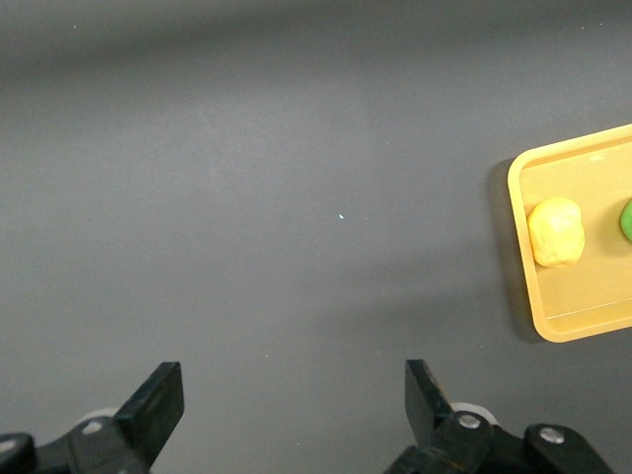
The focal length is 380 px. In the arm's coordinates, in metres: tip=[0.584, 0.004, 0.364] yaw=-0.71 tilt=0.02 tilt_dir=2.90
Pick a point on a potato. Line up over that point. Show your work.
Potato: at (555, 232)
Spot straight below the gripper: (316, 260)
Offset right in the image ≈ 0.299 m
Offset up in the image ≈ 0.036 m
Image right, in the arm's axes = (cos(yaw), sin(yaw)) = (cos(-0.71), sin(-0.71)) = (0.758, -0.652)
Image up, in the arm's axes = (-sin(yaw), cos(yaw)) = (0.652, 0.758)
Move = offset right × image right + offset up × image up = 0.299 × (0.758, -0.652) + 0.036 × (0.652, 0.758) = (0.250, -0.168) m
Goal = tip + move = (0.584, 0.004) + (0.250, -0.168) = (0.834, -0.164) m
Length of the move = √(0.250² + (-0.168)²) = 0.301 m
Lined up already (within 0.02 m)? 0.301 ≥ 0.02, so no
